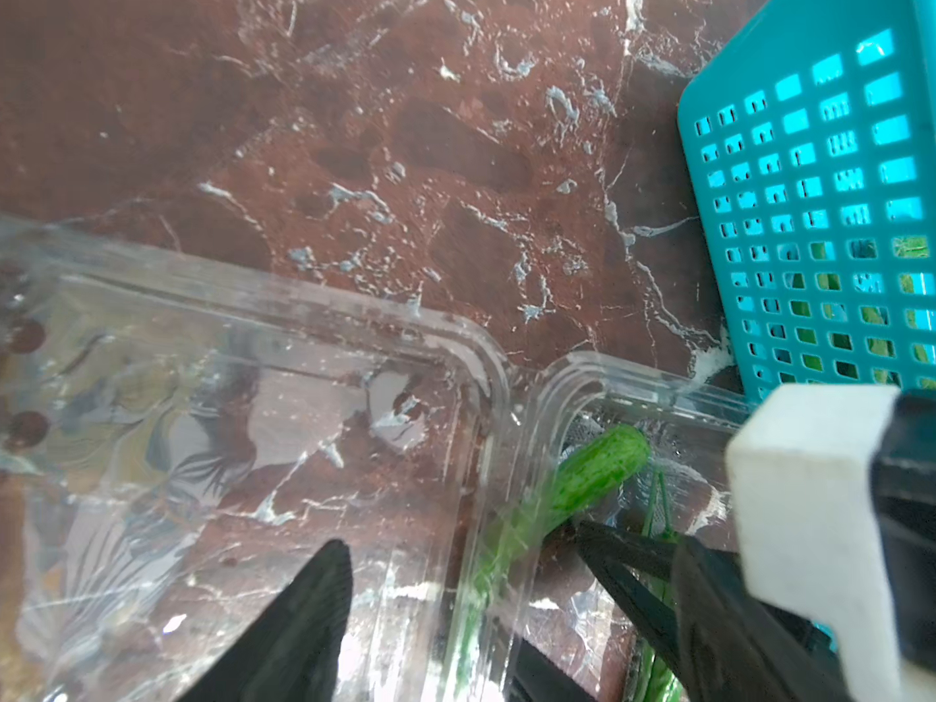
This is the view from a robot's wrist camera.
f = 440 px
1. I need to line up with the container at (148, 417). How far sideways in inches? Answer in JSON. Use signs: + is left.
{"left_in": 3.8}
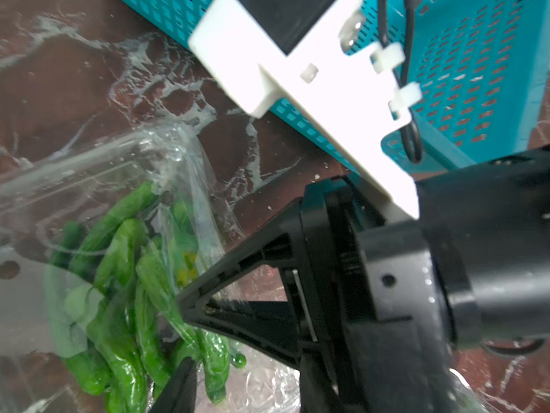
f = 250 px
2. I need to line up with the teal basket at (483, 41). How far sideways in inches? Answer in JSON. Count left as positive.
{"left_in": -8.1}
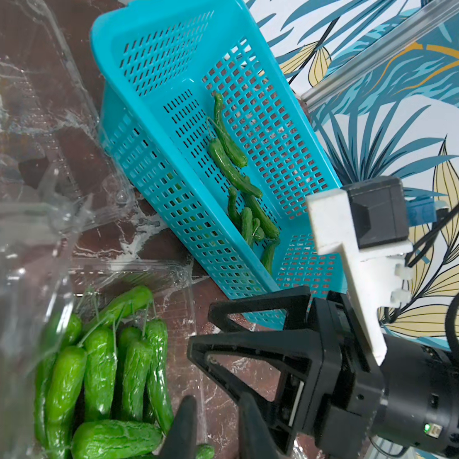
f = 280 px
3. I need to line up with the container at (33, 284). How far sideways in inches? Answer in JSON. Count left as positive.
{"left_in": 5.7}
